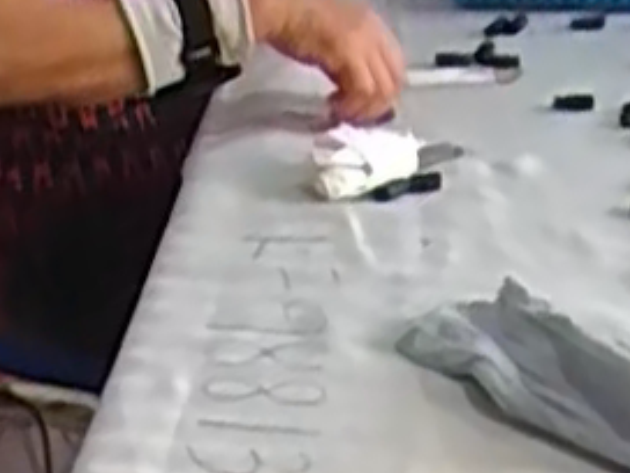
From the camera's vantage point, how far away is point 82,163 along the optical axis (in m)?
1.10

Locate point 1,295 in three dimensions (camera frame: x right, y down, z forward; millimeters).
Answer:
(-262, 50, 1141)

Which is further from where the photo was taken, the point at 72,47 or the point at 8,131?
the point at 8,131

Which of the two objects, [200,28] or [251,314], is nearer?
[251,314]

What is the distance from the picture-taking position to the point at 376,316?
74.3cm

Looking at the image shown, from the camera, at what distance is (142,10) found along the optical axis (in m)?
0.92

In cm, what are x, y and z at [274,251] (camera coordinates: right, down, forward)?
(-2.4, 0.9, 81.6)

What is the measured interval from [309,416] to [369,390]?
38mm

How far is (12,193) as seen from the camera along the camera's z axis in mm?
1092

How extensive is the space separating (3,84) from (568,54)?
45.7 cm

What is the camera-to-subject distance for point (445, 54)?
111.6 cm

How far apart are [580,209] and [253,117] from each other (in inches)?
11.51

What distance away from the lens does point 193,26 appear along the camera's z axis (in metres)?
0.94

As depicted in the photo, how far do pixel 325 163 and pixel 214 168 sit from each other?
89 mm

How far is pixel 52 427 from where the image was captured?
111.7 cm

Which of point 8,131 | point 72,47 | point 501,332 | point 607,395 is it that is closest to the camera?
point 607,395

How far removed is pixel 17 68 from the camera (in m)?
0.90

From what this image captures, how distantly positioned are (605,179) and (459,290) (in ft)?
0.53

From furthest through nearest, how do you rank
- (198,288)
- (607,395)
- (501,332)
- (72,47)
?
(72,47) > (198,288) > (501,332) > (607,395)

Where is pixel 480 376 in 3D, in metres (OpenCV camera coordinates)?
(0.076, 0.065, 0.662)

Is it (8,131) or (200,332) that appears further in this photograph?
(8,131)

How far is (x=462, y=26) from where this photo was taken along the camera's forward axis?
46.45 inches

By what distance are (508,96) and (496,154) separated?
13.3 cm
